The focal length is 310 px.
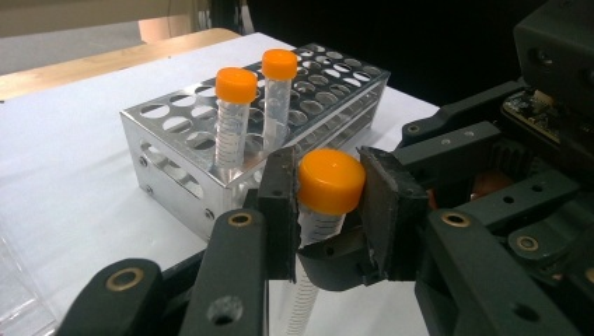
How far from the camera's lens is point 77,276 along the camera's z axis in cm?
19.2

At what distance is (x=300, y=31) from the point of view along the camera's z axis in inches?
49.39

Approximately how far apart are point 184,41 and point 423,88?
794 mm

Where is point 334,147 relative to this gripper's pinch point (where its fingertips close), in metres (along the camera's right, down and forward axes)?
(0.027, -0.022, 0.186)

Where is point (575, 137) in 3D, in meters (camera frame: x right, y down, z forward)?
(0.097, -0.010, 0.105)

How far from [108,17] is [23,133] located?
4.550 feet

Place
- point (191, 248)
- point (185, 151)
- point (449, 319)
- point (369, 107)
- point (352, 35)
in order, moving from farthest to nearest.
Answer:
point (352, 35) → point (369, 107) → point (191, 248) → point (185, 151) → point (449, 319)

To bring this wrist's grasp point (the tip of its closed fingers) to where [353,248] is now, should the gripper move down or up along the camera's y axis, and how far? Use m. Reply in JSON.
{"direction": "down", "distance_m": 0.024}

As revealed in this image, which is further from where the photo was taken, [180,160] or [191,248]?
[191,248]

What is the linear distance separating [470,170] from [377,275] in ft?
0.215

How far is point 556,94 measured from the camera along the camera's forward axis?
0.367 ft

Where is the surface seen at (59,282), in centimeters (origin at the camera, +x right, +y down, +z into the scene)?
(-14.7, 7.1, 18.7)

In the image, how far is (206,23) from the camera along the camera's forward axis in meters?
1.715

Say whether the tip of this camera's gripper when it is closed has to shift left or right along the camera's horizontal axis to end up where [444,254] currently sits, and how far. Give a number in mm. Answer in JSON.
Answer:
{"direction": "right", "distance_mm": 19}

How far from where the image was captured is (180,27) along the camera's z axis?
5.378ft

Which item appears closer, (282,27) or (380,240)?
(380,240)

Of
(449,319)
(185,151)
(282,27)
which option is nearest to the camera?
(449,319)

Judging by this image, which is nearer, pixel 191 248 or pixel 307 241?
pixel 307 241

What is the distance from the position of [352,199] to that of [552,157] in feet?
0.252

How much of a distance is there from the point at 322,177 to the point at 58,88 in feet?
1.256

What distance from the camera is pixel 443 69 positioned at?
3.124ft

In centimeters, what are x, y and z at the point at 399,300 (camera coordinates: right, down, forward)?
(7.3, 9.3, 21.3)

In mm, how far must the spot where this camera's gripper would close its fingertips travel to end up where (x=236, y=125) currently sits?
73

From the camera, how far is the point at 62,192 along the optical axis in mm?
237

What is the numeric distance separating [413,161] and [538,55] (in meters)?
0.057

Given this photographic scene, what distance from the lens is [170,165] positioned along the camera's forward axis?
21.5 centimetres

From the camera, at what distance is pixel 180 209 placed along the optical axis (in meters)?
0.223
